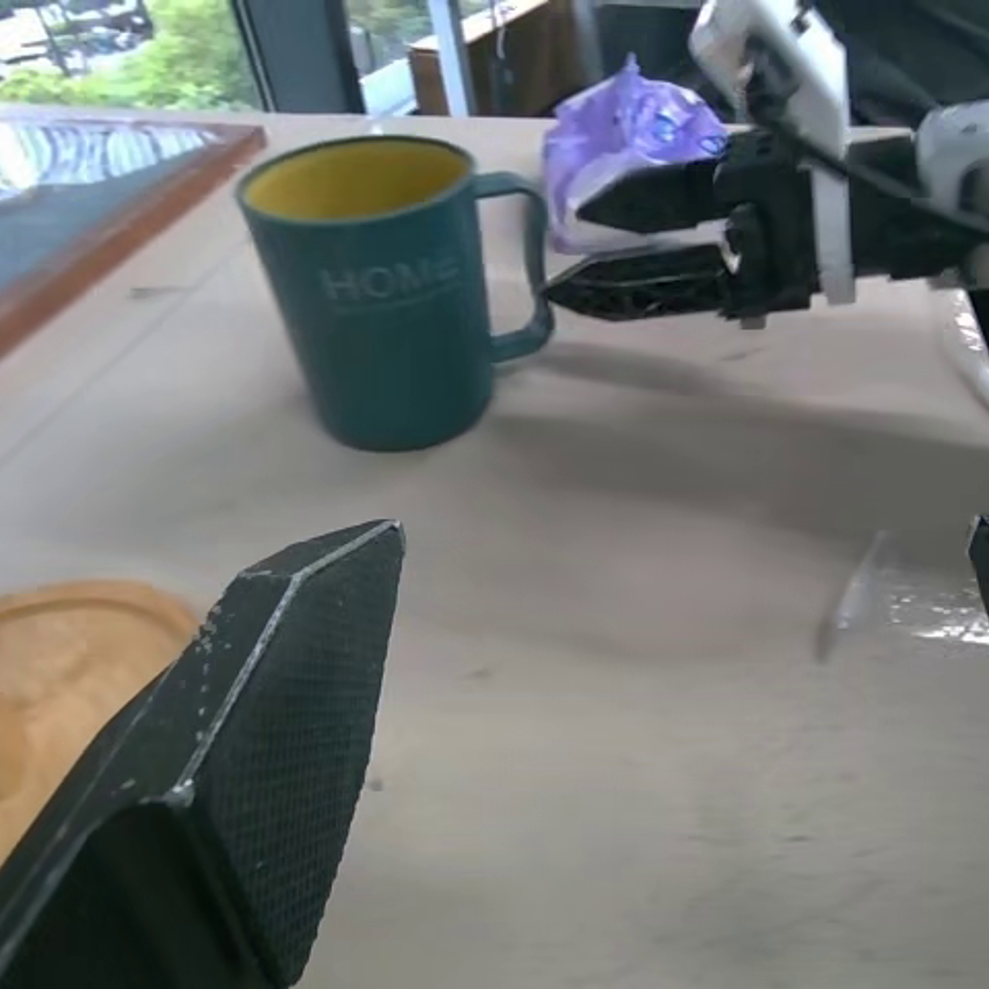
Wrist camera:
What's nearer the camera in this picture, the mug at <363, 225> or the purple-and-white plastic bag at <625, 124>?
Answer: the mug
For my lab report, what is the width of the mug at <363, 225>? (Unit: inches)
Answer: 4.1 in
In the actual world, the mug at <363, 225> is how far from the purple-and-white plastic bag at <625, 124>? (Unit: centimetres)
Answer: 19.2 cm
